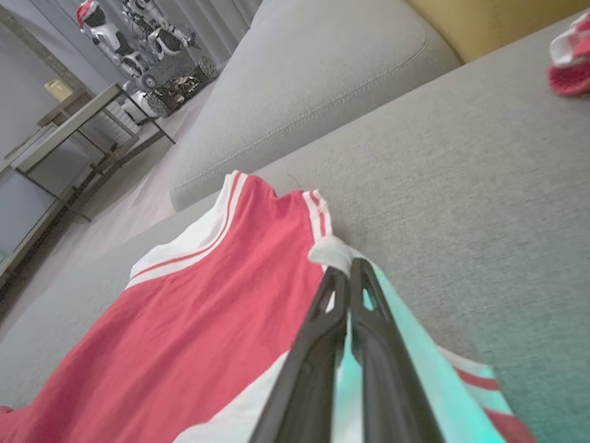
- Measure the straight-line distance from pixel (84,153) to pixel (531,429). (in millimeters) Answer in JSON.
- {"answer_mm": 3177}
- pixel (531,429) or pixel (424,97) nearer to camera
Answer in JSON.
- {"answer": "pixel (531,429)"}
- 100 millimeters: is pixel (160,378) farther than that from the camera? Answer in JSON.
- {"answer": true}
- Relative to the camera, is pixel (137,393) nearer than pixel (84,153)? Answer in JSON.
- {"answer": true}
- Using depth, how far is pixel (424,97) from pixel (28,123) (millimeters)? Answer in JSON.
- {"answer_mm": 3395}
